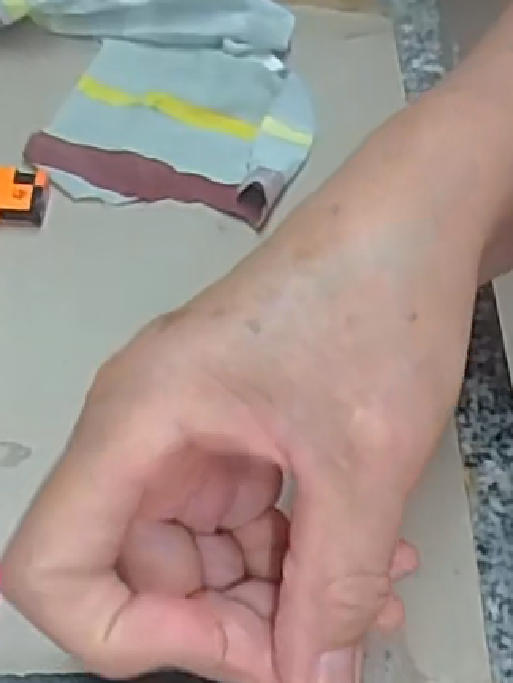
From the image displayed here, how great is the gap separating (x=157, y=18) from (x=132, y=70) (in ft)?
0.110

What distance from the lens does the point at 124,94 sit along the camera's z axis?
43.6 cm

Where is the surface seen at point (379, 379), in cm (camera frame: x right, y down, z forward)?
(2.4, 0.8, 18.0)

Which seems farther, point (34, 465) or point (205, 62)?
point (205, 62)

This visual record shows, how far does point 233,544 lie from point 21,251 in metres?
0.200

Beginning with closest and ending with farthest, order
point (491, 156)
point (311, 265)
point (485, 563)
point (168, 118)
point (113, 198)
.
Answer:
point (311, 265)
point (491, 156)
point (485, 563)
point (113, 198)
point (168, 118)

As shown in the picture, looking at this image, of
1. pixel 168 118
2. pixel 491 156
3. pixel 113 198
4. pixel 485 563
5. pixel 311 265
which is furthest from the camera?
pixel 168 118

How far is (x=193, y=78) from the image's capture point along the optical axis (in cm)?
44.3

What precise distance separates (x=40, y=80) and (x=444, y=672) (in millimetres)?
337

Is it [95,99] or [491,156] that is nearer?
[491,156]

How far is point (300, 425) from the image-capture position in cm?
18.0

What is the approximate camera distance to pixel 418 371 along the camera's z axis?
0.182 m

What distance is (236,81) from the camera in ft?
1.433

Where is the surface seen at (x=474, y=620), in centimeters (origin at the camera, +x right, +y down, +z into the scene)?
(6.8, 8.7, 28.4)

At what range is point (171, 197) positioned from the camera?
0.393 meters

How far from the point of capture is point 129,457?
169 mm

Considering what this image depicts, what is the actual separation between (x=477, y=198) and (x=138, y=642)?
4.79 inches

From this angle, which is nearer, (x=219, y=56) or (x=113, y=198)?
(x=113, y=198)

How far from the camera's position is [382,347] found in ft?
0.598

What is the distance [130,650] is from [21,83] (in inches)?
13.99

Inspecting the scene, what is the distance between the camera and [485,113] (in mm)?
238

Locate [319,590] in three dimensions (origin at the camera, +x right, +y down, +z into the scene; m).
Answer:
(0.012, 0.049, 0.178)

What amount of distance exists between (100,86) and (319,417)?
302mm
